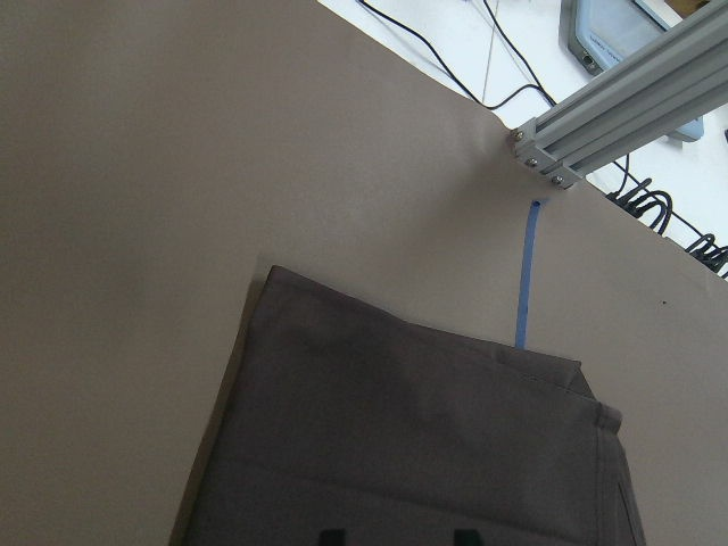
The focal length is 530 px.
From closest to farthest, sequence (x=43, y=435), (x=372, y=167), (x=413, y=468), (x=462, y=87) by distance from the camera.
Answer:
(x=43, y=435)
(x=413, y=468)
(x=372, y=167)
(x=462, y=87)

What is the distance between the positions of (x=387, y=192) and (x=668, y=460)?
33.8 cm

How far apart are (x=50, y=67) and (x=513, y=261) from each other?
1.108 feet

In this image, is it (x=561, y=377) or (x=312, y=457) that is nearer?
(x=312, y=457)

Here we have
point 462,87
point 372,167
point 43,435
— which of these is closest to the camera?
point 43,435

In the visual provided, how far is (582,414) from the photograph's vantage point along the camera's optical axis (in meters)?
0.41

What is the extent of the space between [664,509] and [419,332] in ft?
0.90

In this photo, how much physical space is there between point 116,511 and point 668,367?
47.3cm

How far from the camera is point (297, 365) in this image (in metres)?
0.30

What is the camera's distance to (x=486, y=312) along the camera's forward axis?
1.298 feet

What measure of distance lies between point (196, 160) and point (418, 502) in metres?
0.24

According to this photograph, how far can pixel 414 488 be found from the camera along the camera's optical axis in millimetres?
322

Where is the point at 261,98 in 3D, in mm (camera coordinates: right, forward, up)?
(-68, 346, 116)

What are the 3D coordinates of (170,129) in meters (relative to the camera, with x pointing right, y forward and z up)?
(-0.113, 0.307, 0.085)

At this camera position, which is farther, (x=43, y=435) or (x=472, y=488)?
(x=472, y=488)

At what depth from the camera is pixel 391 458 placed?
319 millimetres

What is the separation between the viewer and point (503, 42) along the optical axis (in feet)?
2.28

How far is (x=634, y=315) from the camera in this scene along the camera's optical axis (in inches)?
19.30

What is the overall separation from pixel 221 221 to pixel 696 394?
473 mm

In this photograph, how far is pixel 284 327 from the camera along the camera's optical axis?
0.31m

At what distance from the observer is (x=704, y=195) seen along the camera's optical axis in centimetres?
85.0

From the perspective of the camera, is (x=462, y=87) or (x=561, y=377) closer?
(x=561, y=377)

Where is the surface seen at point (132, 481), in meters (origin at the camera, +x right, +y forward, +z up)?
(-0.109, 0.247, -0.096)
